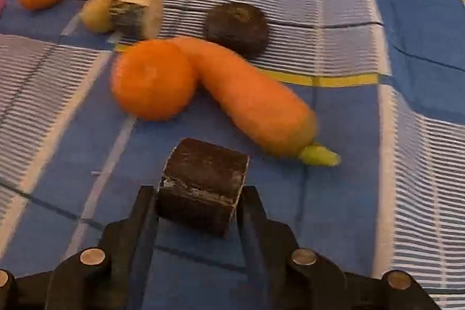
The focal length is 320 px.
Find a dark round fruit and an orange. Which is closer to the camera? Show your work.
Dark round fruit: pixel (237, 30), depth ≈ 18.3 cm
Orange: pixel (152, 78), depth ≈ 15.0 cm
Compare the depths: 15.0 < 18.3
Closer to the camera: orange
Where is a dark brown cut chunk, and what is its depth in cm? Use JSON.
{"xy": [204, 184], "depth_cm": 10.9}
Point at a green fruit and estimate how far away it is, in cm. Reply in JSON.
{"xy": [97, 14], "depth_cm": 19.9}
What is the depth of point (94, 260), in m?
0.074
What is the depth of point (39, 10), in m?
0.237
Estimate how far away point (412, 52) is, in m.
0.191
